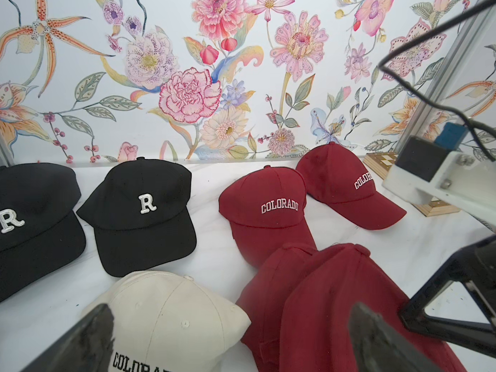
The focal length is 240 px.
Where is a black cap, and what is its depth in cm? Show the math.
Pixel: (134, 210)
Edges: (124, 162), (157, 264)
Size in pixels = √((157 - 124)² + (264 - 162)²) = 107 px
Real size ≈ 19.2 cm
Distance = focal length × real size / size in pixels = 240 × 19.2 / 107 = 43.1 cm
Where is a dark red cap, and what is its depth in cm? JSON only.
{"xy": [319, 370], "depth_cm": 19.8}
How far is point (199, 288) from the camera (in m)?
0.30
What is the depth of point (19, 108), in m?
0.53
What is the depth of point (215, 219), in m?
0.50
